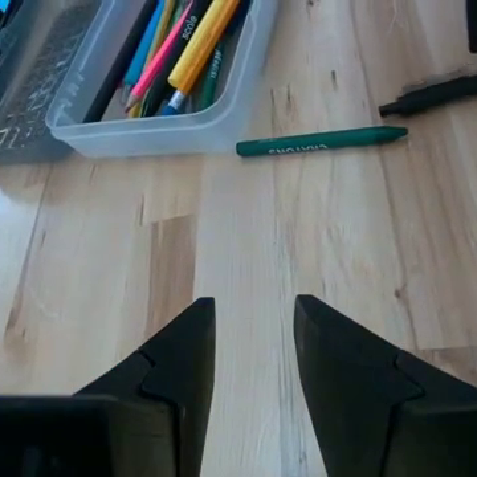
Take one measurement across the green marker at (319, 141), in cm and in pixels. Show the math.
True size ≈ 8.9 cm
Endpoints: (236, 151), (407, 132)
Apparent size = √((407 - 236)² + (151 - 132)²) = 172 px
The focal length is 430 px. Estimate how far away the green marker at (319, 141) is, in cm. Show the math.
Depth = focal length × true size / apparent size = 430 × 8.9 / 172 = 22.2 cm
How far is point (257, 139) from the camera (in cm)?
24.7
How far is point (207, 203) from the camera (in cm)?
24.1
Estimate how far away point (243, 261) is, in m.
0.21
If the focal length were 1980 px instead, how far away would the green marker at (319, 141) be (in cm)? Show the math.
Depth = focal length × true size / apparent size = 1980 × 8.9 / 172 = 102.5 cm
